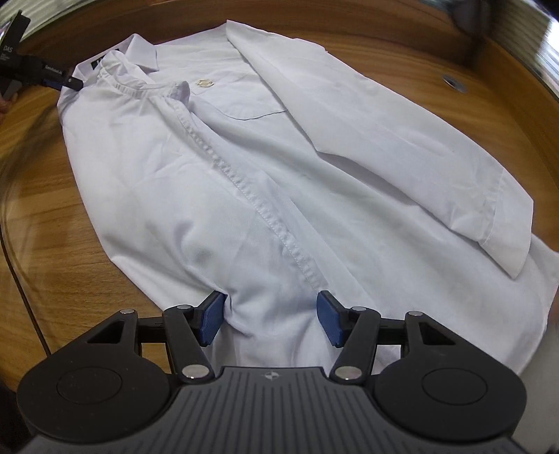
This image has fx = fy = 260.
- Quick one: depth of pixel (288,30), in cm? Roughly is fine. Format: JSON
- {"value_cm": 37}
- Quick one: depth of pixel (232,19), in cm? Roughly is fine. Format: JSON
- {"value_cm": 36}
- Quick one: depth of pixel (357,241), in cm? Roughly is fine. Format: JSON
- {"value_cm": 16}
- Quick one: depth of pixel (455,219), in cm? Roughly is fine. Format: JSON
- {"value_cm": 16}
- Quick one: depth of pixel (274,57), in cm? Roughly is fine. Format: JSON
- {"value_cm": 29}
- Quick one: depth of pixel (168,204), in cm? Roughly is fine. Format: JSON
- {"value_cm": 16}
